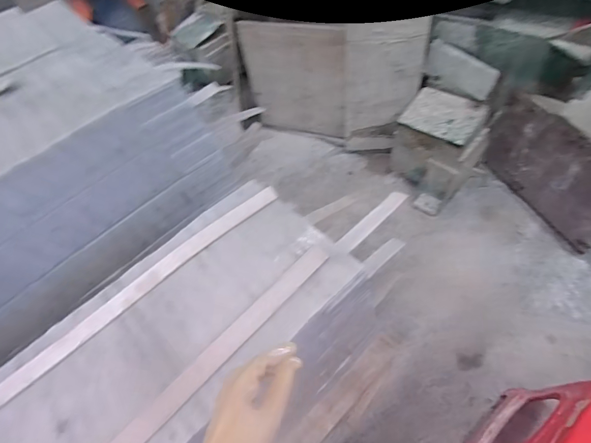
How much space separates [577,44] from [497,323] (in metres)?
0.932

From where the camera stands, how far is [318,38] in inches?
58.00

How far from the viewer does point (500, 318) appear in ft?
4.112

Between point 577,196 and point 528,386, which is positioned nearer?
point 528,386

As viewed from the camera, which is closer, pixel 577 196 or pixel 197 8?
pixel 577 196

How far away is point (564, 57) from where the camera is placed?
44.88 inches

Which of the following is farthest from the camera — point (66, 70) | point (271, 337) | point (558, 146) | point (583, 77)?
point (558, 146)

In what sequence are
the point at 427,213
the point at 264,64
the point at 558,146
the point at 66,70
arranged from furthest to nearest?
the point at 264,64, the point at 427,213, the point at 558,146, the point at 66,70

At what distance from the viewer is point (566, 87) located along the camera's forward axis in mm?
1136

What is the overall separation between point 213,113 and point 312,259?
190.5 cm

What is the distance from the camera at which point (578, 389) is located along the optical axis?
777 mm

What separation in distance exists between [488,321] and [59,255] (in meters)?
1.306

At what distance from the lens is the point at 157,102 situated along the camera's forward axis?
635mm

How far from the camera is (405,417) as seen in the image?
3.577ft

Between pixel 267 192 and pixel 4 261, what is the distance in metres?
0.473

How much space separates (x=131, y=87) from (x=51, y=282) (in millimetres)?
407

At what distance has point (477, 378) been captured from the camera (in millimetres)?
1169

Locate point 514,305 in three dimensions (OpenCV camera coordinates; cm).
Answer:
(78.3, 30.0, 125.9)

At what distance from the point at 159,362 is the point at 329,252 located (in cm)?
31.8

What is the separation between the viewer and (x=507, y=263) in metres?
1.377

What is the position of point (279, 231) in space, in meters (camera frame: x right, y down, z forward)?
(-0.029, 0.019, 0.645)

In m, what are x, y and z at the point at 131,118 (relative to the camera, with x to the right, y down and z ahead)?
(-0.283, -0.179, 0.610)

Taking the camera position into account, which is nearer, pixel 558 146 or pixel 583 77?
pixel 583 77
